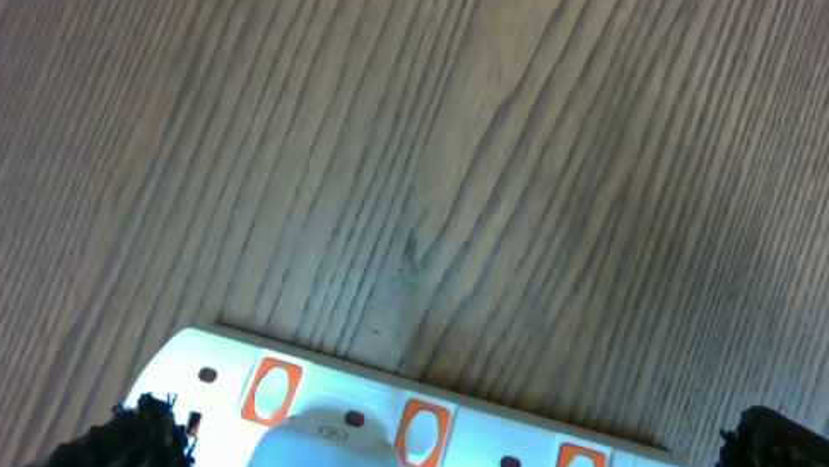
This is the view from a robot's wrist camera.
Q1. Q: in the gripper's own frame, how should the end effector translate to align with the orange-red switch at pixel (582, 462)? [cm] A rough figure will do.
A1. right: 4, down: 8

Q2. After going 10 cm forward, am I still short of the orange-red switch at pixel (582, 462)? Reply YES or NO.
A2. NO.

